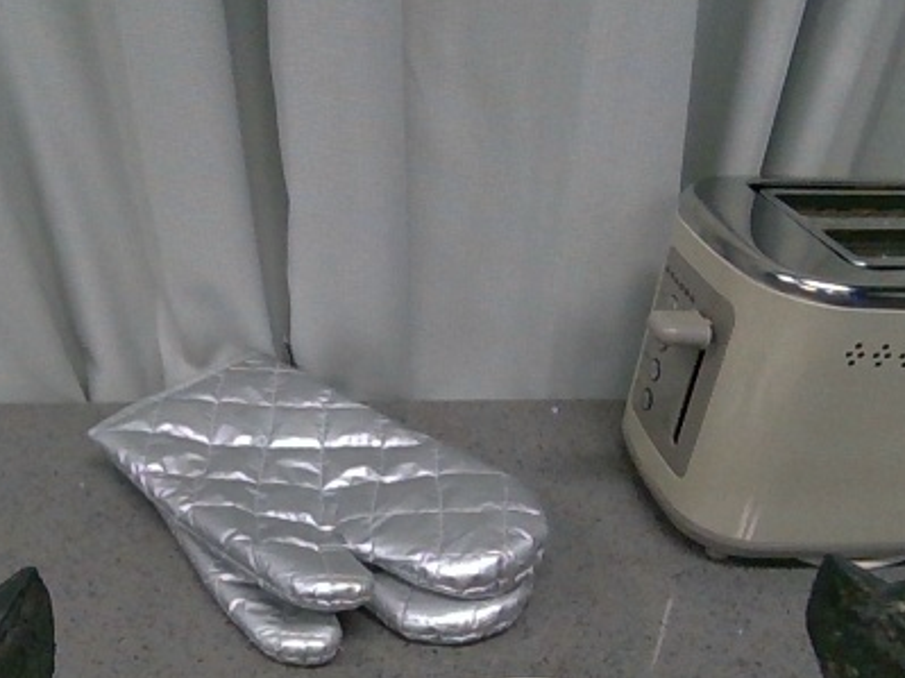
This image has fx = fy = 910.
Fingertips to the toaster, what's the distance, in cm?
Approximately 43.5 cm.
